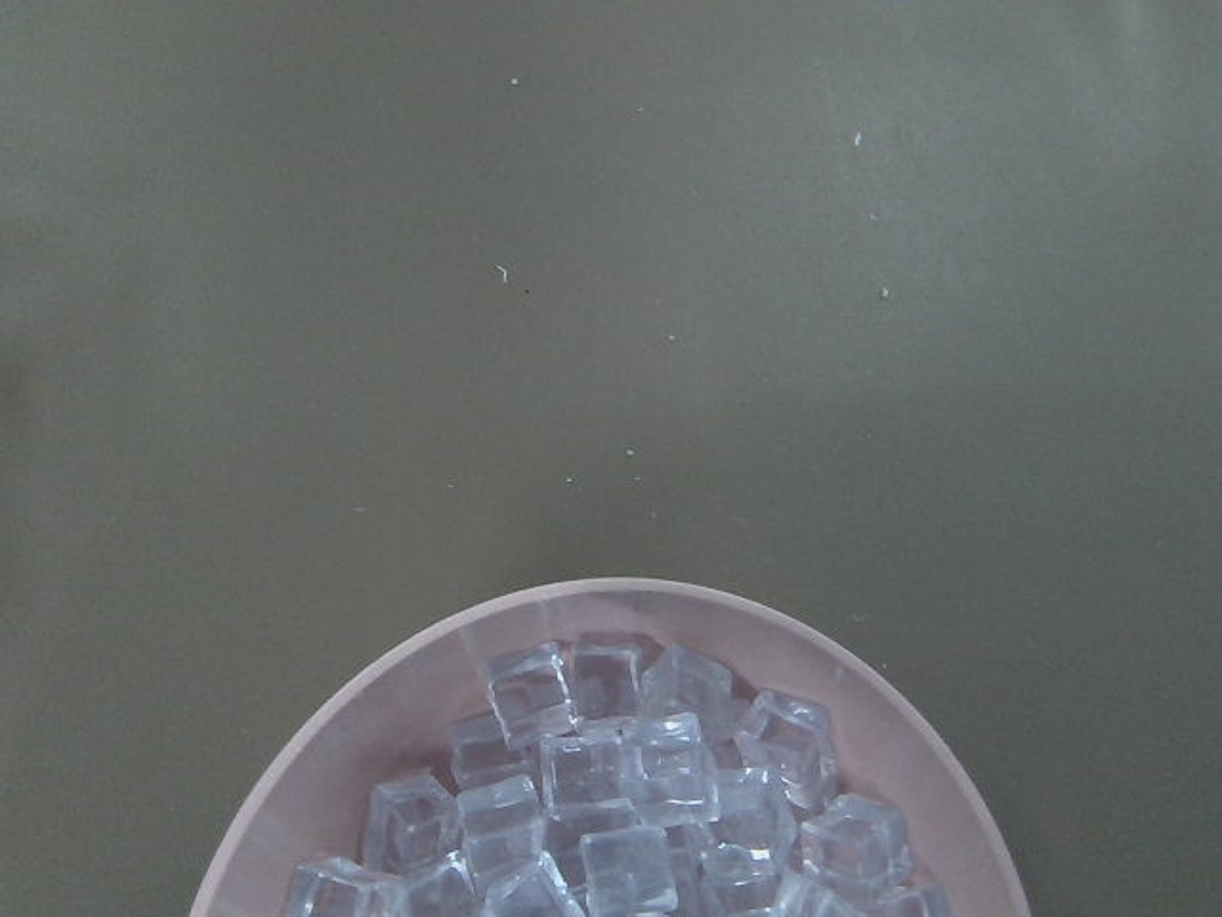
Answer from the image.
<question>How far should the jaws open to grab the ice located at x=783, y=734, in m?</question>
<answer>0.021 m</answer>
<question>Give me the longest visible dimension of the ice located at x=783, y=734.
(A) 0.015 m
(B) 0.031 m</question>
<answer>B</answer>
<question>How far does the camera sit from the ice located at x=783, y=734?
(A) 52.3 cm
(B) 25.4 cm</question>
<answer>B</answer>
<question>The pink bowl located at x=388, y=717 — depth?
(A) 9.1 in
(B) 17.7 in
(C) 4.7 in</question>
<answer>A</answer>
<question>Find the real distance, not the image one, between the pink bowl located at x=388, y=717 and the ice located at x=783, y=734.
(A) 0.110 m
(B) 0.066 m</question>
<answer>A</answer>
